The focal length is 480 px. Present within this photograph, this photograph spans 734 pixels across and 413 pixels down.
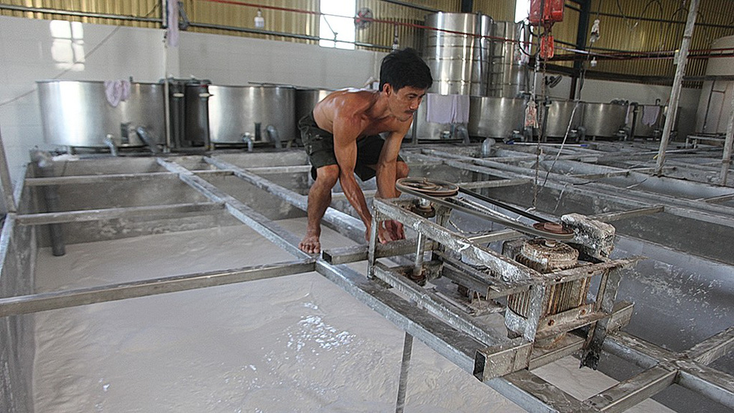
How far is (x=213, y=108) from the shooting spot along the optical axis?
4902mm

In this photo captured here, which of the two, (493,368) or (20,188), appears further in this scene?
(20,188)

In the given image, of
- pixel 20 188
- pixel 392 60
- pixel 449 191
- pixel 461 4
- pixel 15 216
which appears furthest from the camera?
pixel 461 4

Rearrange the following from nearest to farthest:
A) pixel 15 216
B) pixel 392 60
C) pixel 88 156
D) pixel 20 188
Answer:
1. pixel 392 60
2. pixel 15 216
3. pixel 20 188
4. pixel 88 156

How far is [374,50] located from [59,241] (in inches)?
213

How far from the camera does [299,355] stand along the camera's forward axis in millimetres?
2721

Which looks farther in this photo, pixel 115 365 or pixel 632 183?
pixel 632 183

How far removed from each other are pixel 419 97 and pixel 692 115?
11.4 m

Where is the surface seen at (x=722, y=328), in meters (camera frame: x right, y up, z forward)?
(1.63, -0.56, 2.19)

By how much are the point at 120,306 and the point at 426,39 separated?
6.31 metres

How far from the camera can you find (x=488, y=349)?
3.77ft

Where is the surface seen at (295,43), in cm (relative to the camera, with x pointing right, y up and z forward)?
(-102, 231, 675)

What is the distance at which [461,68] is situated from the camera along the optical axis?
292 inches

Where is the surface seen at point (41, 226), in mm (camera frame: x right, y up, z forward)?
(-2739, -170, 4004)

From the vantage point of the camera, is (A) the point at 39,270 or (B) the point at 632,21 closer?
(A) the point at 39,270

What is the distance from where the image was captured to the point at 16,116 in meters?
5.02

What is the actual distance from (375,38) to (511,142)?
2801 mm

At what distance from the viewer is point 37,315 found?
2965mm

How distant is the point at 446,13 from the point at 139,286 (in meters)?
6.83

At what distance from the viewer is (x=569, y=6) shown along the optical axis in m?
9.73

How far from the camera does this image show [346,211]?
3.99 m

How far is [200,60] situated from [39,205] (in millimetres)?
2910

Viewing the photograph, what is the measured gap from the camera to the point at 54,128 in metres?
4.38
